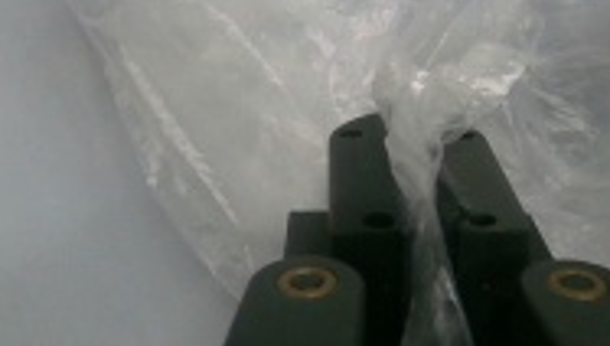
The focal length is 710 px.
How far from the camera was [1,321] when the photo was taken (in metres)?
0.10

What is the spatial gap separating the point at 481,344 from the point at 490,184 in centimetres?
2.0

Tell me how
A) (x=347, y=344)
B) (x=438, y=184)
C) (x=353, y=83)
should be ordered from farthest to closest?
(x=353, y=83), (x=438, y=184), (x=347, y=344)

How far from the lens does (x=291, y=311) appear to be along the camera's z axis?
70 millimetres

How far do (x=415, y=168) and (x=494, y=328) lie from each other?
0.03 meters

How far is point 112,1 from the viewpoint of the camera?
111 mm

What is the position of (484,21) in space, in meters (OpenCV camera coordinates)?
(0.031, -0.026, 0.119)

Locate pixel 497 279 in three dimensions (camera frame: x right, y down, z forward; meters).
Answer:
(0.022, 0.012, 0.080)

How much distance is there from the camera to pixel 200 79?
0.358 ft

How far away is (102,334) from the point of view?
0.345ft

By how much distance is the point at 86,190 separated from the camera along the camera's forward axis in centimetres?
11.5

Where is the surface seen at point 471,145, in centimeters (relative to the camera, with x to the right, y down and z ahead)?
(2.4, -0.4, 10.0)

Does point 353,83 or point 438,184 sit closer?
point 438,184

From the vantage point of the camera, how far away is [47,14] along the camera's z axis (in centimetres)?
12.7

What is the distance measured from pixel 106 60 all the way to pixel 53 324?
0.04 m

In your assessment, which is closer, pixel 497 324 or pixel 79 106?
pixel 497 324

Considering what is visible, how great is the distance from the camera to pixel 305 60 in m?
0.11

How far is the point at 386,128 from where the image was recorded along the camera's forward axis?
0.340 ft

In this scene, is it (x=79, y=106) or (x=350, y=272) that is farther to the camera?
(x=79, y=106)

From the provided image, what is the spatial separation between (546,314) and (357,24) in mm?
66

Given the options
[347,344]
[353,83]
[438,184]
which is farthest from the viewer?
[353,83]

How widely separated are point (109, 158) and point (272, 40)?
1.25 inches

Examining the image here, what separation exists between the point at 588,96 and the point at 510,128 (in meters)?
0.02
